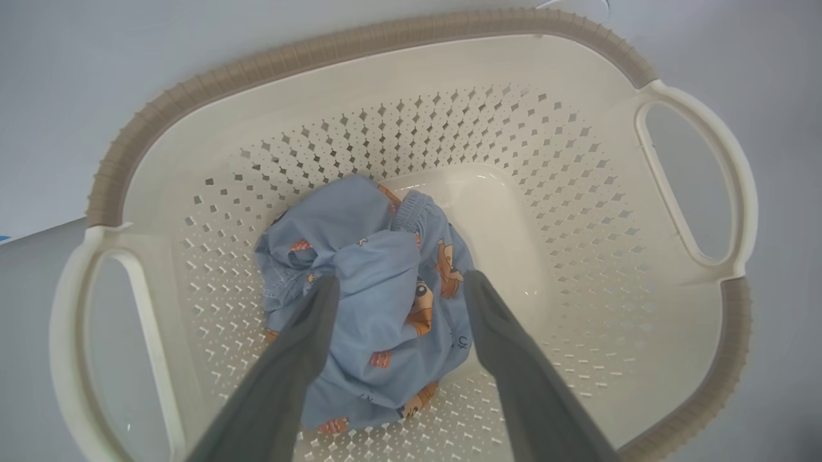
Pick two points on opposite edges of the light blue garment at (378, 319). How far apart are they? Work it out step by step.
Actual span ≈ 17.0 cm
Opposite edges: (330, 184), (408, 401)
Apparent span = √((408 − 330)² + (401 − 184)²) = 231 px
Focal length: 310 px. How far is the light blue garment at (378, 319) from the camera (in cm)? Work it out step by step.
Distance from the camera = focal length × actual span / apparent span = 310 × 17.0 / 231 = 22.8 cm
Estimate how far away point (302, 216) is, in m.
0.24
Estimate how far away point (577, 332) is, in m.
0.24
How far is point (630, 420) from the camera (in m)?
0.15
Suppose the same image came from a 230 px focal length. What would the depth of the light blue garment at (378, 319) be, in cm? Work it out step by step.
Distance from the camera = focal length × actual span / apparent span = 230 × 17.0 / 231 = 16.9 cm
